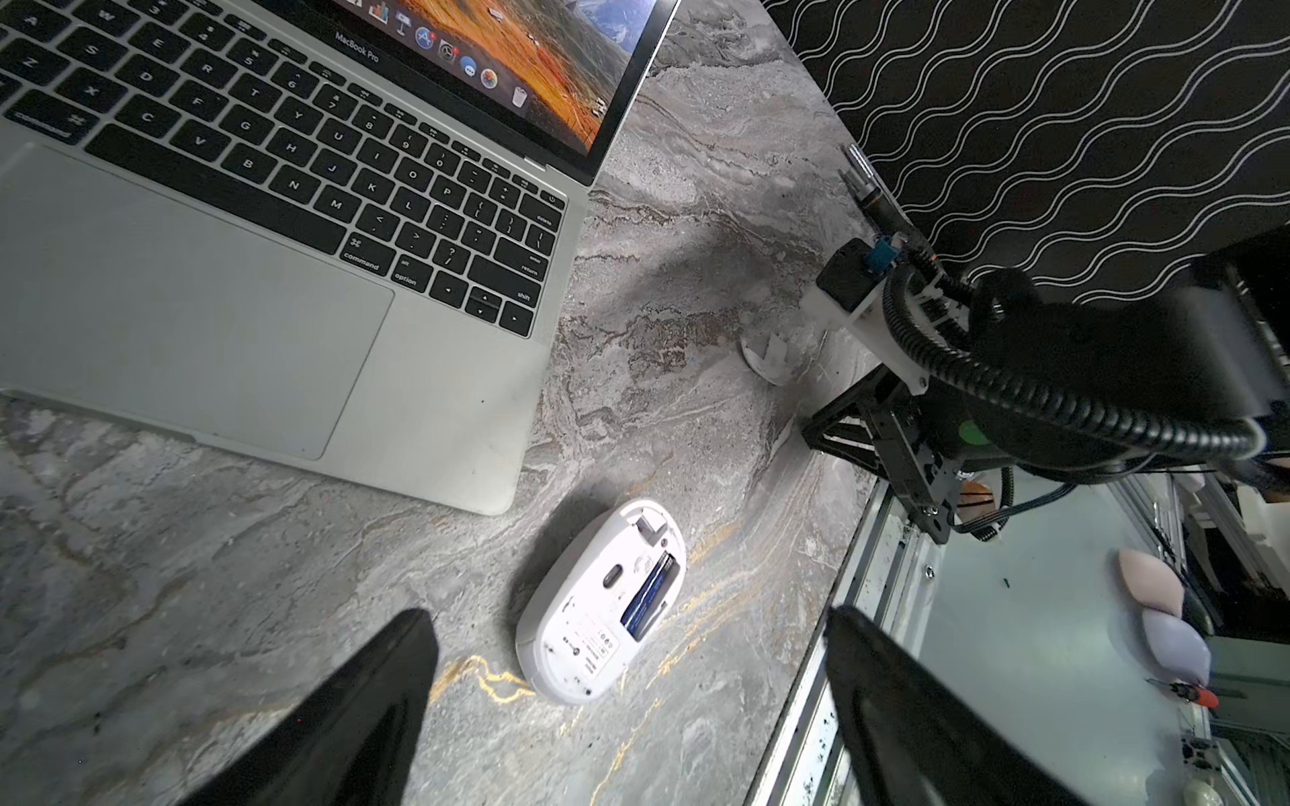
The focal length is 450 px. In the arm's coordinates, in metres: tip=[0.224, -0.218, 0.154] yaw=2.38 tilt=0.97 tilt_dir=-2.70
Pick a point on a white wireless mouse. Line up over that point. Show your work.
White wireless mouse: pixel (602, 600)
Going straight down, the gripper lands at: (488, 611)
Offset right in the image: about 0.047 m
Offset up in the image: about 0.005 m
Image right, in the arm's axes = (cos(yaw), sin(yaw)) = (cos(2.38), sin(2.38)) = (-0.724, 0.690)
Image up, in the arm's axes = (-sin(yaw), cos(yaw)) = (-0.690, -0.724)
Move = offset right * image right + offset up * image up = 0.047 * (-0.724, 0.690) + 0.005 * (-0.690, -0.724) = (-0.037, 0.029) m
Goal = tip + move = (0.224, -0.218) + (-0.037, 0.029) = (0.187, -0.189) m
Distance to move = sqrt((-0.037)^2 + 0.029^2) = 0.047 m
Lined up before moving (within 0.02 m)? 0.047 >= 0.02, so no
